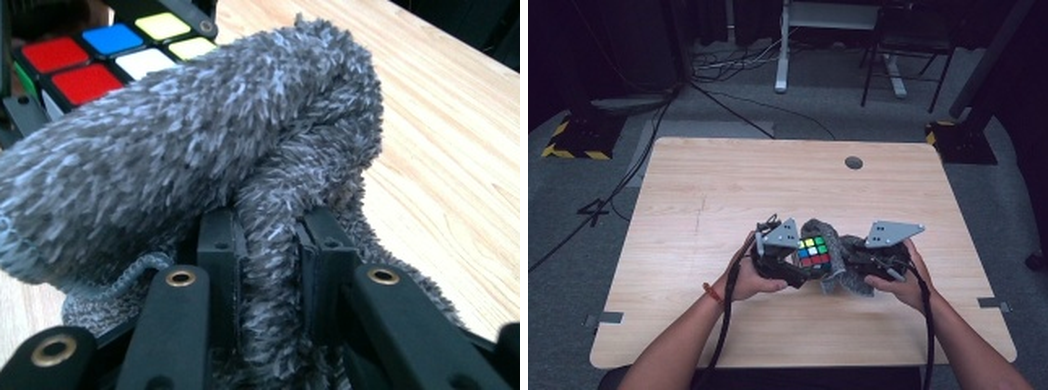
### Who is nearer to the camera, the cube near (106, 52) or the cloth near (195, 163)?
The cloth.

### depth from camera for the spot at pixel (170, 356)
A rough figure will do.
Roughly 5 cm.

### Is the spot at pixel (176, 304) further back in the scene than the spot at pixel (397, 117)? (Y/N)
N.

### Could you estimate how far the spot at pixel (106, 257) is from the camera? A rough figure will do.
Roughly 7 cm.

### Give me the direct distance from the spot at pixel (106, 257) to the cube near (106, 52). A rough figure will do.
Roughly 8 cm.

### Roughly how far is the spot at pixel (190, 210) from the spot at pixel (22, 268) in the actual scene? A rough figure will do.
Roughly 4 cm.

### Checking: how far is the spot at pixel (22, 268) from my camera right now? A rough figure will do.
Roughly 6 cm.

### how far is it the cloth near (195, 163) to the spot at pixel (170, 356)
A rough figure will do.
Roughly 5 cm.

